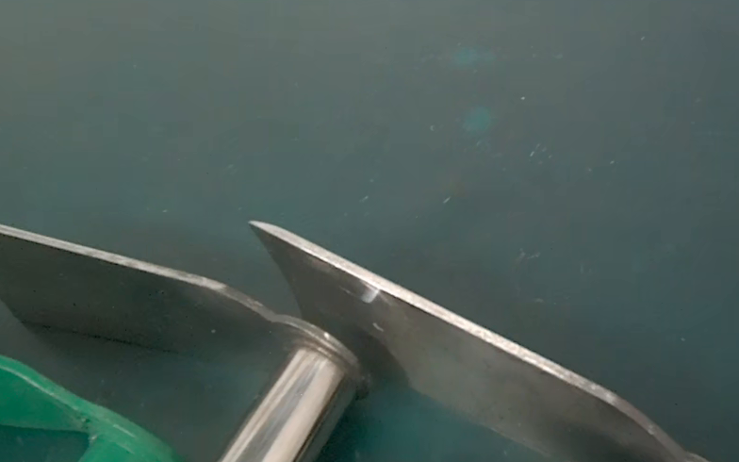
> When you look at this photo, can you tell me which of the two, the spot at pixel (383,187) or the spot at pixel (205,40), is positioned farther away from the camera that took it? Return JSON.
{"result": "spot at pixel (205,40)"}
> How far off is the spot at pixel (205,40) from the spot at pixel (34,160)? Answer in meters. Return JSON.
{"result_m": 0.103}
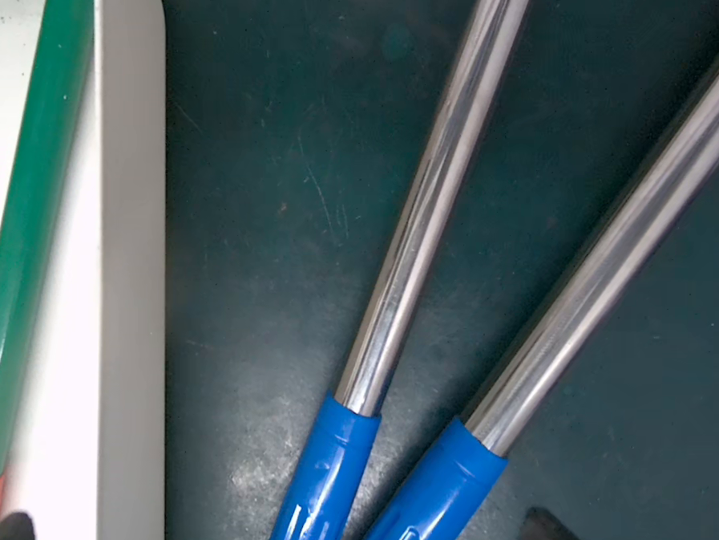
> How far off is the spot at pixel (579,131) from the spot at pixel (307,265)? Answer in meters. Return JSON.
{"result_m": 0.124}
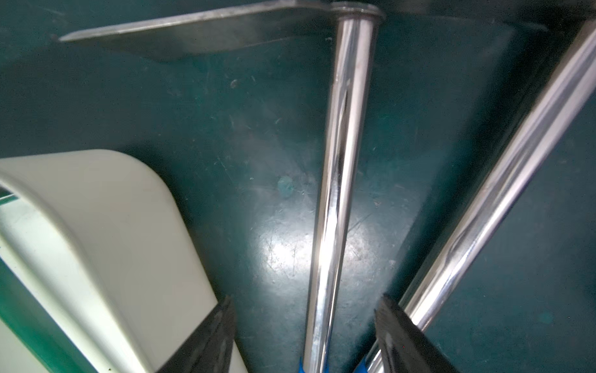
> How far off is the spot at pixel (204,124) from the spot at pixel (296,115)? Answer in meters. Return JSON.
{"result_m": 0.066}
